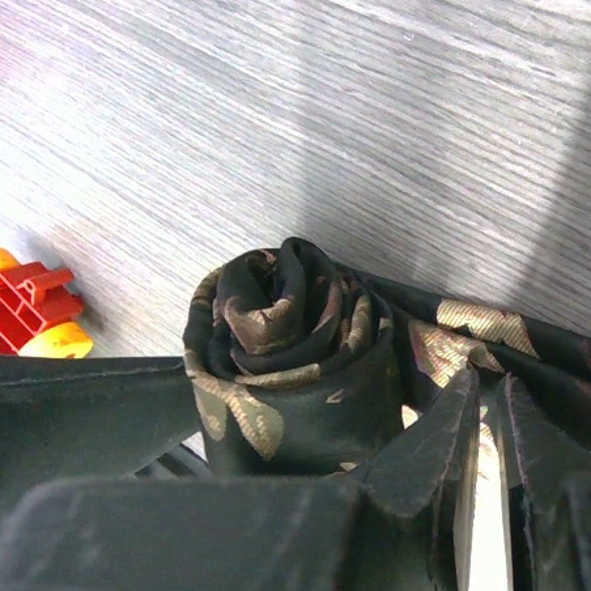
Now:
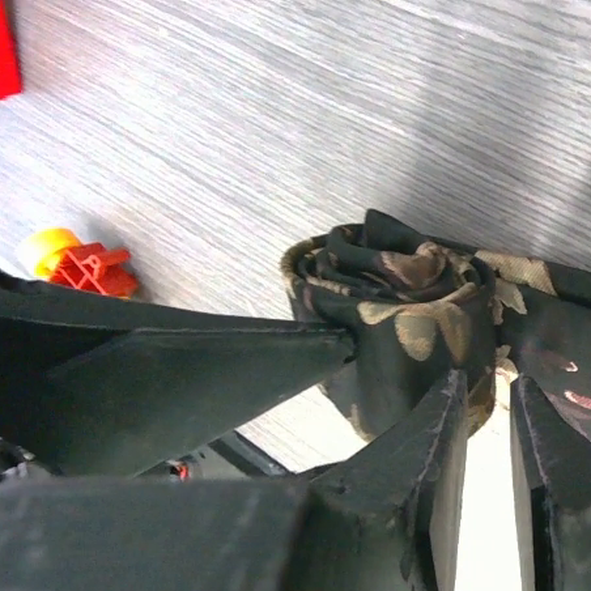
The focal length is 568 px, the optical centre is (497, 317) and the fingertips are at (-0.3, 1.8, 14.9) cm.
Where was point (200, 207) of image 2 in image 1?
[136, 229]
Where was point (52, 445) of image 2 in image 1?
out of view
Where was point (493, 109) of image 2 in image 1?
[453, 131]
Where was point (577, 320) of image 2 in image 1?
[558, 389]
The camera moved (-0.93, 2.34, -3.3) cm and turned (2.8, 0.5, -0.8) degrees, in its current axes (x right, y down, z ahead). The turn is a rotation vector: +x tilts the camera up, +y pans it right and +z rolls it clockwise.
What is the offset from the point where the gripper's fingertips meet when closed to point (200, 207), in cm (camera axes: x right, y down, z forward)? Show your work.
In image 1: (136, 229)
Lens distortion: small
Without the rotation = (136, 229) rotated by (-2.8, -0.5, 0.8) degrees = (132, 252)
Disparity in x = 132 - 200 = -68 px
Pixels from centre = 132 - 497 = -365 px
Depth = (focal length * move right - pixels from centre * move ahead) / disparity = (568 * (-0.93) - (-365) * (-3.3)) / (-68) = (-528.24 - 1204.5) / (-68) = -1732.74 / (-68) = 25.5 cm
Right of the camera = (x - centre x) * depth / focal length = (200 - 497) * 25.5 / 568 = -13.3 cm
Down from the camera = (y - centre y) * depth / focal length = (207 - 317) * 25.5 / 568 = -4.9 cm
From the fingertips = (right, down, depth) - fingertips = (-13.3, -4.9, 25.5) - (-0.3, 1.8, 14.9) = (-13.0, -6.7, 10.6) cm
Would closing now pinch that exact spot? no
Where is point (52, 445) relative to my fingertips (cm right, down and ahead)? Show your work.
In image 1: out of view, so can't triangulate
Estimated depth ~ 13.2 cm
Right of the camera ~ -10.5 cm
Down from the camera ~ 3.0 cm
From the fingertips = (right, down, depth) - fingertips = (-10.5, 3.0, 13.2) - (-0.3, 1.8, 14.9) = (-10.2, 1.2, -1.7) cm
Would closing now pinch that exact spot? no
